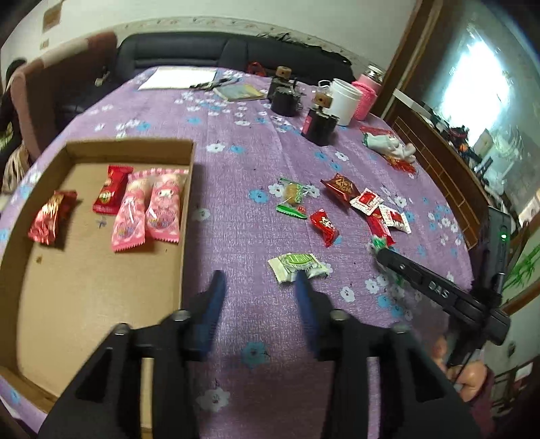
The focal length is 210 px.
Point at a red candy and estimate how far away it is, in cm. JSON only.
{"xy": [319, 220], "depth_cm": 22.6}
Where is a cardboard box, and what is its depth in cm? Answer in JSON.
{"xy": [107, 281], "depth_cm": 14.1}
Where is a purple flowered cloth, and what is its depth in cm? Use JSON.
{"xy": [259, 386], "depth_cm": 12.6}
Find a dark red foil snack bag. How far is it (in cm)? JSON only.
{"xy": [109, 199], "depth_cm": 17.1}
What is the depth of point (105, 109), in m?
0.285
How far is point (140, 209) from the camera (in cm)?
17.2
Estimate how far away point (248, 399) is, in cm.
11.8
